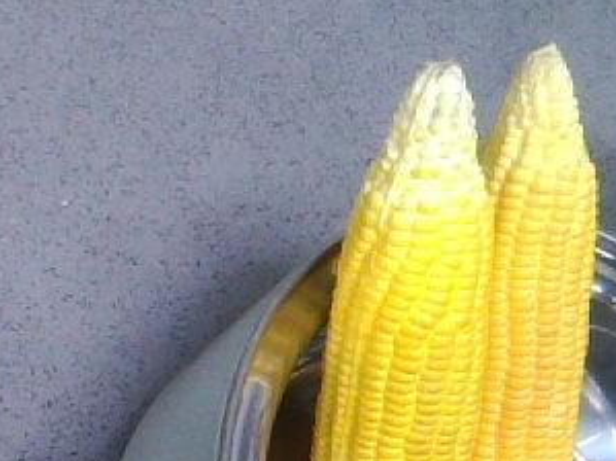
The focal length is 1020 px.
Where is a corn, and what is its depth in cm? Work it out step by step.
Location: (404, 346)
Opposite edges: (330, 323), (484, 342)
Span in the image = √((484 - 330)² + (342 - 323)²) = 155 px
Physical span ≈ 4.3 cm
Distance = focal length × physical span / span in the image = 1020 × 4.3 / 155 = 28.3 cm
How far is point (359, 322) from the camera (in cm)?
28.9
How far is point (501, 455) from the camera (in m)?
0.330
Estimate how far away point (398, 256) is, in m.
0.276
